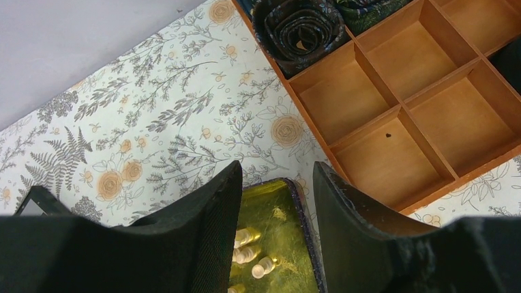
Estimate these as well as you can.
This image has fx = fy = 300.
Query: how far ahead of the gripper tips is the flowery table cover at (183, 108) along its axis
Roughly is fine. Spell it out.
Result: twenty centimetres
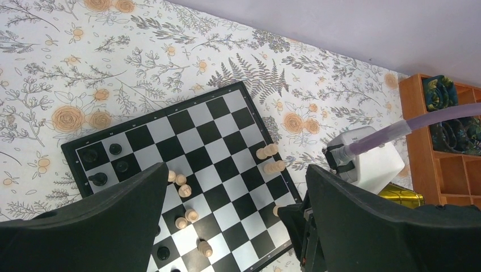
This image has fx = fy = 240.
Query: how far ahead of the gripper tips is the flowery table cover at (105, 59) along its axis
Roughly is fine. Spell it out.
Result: twenty-five centimetres
